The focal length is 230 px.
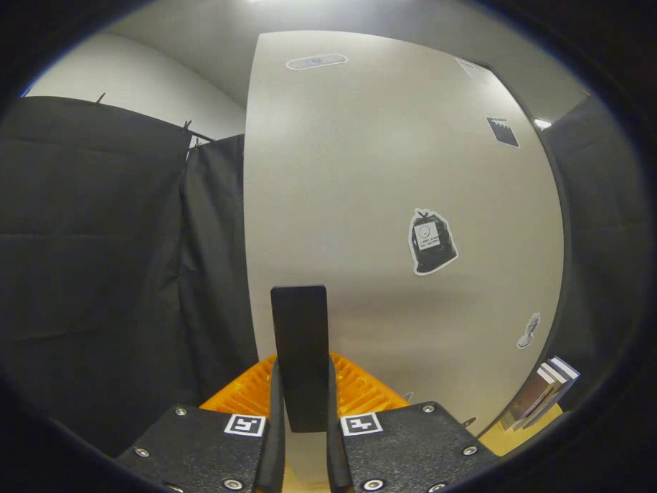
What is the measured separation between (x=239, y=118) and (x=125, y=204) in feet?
6.067

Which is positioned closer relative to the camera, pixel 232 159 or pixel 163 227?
pixel 163 227

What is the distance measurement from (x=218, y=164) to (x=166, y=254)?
0.617m

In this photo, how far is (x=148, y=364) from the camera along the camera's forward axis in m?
0.660

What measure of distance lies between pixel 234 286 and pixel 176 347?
456 millimetres

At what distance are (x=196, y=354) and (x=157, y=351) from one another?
0.687ft

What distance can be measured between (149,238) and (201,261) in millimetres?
284

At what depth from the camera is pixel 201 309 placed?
3.062 feet

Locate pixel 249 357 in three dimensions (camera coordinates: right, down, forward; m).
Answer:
(-0.354, 0.579, 0.920)

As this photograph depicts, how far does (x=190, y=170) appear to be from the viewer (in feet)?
3.570

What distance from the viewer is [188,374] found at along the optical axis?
0.817 meters

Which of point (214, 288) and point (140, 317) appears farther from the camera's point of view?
point (214, 288)

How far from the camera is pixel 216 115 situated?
5.275ft

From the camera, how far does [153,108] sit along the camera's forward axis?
0.941m

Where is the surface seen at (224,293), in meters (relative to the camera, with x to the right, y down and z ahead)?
(-0.466, 0.243, 0.962)

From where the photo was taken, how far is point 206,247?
998 millimetres

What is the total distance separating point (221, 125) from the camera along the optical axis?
168.6 cm

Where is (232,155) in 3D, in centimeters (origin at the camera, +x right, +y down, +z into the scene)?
(-52.0, -59.0, 114.3)

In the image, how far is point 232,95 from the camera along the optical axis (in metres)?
1.849

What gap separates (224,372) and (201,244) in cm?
72.2

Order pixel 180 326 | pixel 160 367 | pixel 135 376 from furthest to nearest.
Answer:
pixel 180 326 → pixel 160 367 → pixel 135 376

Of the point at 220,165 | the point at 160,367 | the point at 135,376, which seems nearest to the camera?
the point at 135,376
